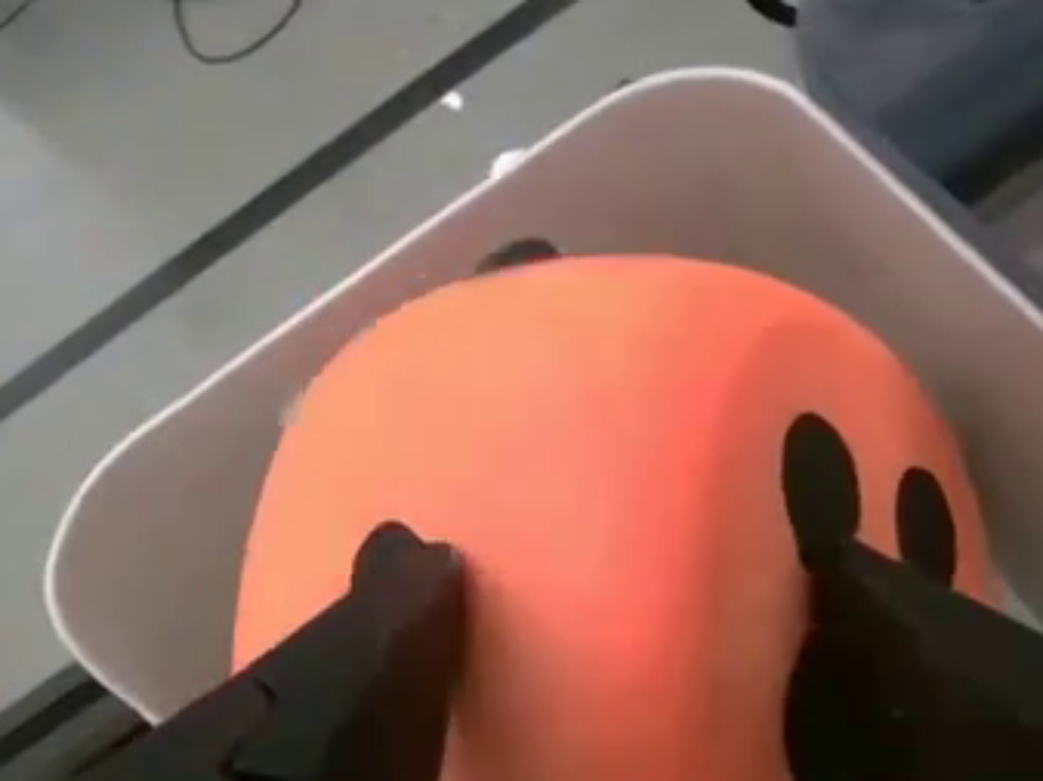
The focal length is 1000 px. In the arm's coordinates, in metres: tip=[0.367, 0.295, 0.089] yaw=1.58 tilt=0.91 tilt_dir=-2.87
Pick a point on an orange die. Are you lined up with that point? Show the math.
Orange die: pixel (587, 544)
Spot straight below the gripper: (625, 572)
Error right in the image: about 0.000 m
Error up in the image: about -0.002 m
Image right, in the arm's axes = (cos(yaw), sin(yaw)) = (cos(1.58), sin(1.58)) = (-0.009, 1.000)
Image up, in the arm's axes = (-sin(yaw), cos(yaw)) = (-1.000, -0.009)
Move = error right * image right + error up * image up = 0.000 * (-0.009, 1.000) + (-0.002) * (-1.000, -0.009) = (0.002, 0.000) m
Target = tip + move = (0.367, 0.295) + (0.002, 0.000) = (0.369, 0.295) m
Distance to move = sqrt(0.002^2 + 0.000^2) = 0.002 m
Lined up (within 0.02 m)? 0.002 < 0.02, so yes
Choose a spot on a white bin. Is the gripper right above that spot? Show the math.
White bin: pixel (155, 501)
Spot straight below the gripper: (625, 572)
Error right in the image: about -0.078 m
Error up in the image: about 0.026 m
Image right, in the arm's axes = (cos(yaw), sin(yaw)) = (cos(1.58), sin(1.58)) = (-0.009, 1.000)
Image up, in the arm's axes = (-sin(yaw), cos(yaw)) = (-1.000, -0.009)
Move = error right * image right + error up * image up = -0.078 * (-0.009, 1.000) + 0.026 * (-1.000, -0.009) = (-0.025, -0.078) m
Target = tip + move = (0.367, 0.295) + (-0.025, -0.078) = (0.342, 0.217) m
Distance to move = sqrt((-0.025)^2 + (-0.078)^2) = 0.082 m
Lined up (within 0.02 m)? 0.082 >= 0.02, so no
